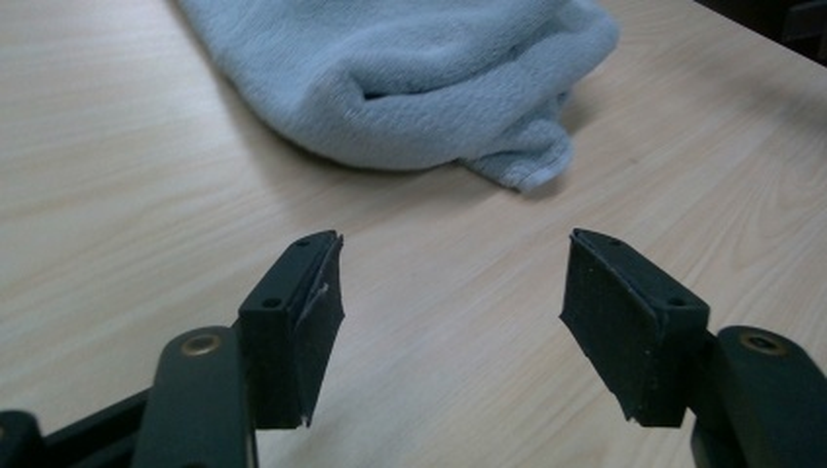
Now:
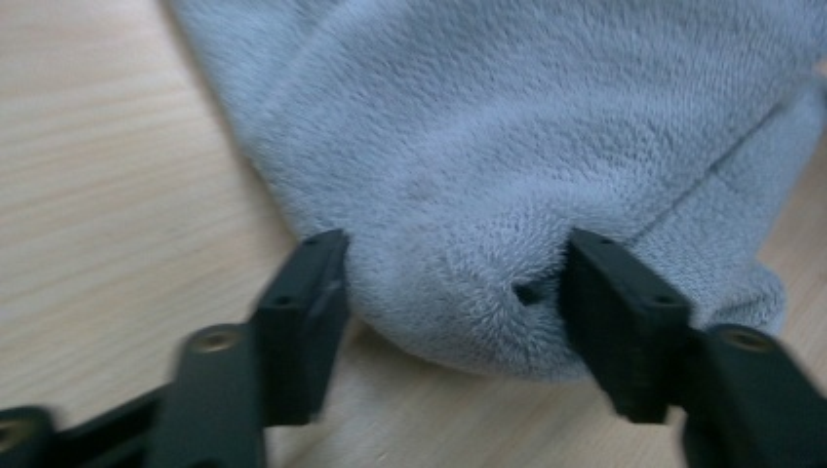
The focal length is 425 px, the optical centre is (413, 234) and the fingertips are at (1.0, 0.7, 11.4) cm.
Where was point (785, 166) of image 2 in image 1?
[558, 57]
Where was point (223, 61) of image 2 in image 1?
[206, 15]
